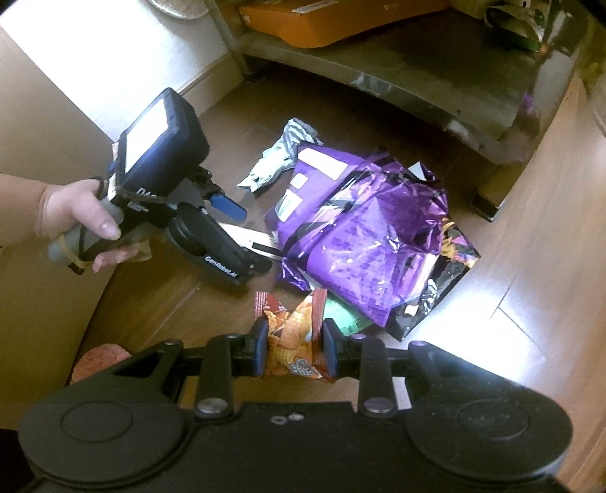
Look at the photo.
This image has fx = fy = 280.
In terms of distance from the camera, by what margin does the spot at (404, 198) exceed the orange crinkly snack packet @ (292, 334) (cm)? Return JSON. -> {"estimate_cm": 8.3}
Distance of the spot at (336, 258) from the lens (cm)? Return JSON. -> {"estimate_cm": 22.9}
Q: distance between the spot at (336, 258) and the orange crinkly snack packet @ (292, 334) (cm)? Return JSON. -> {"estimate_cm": 11.1}
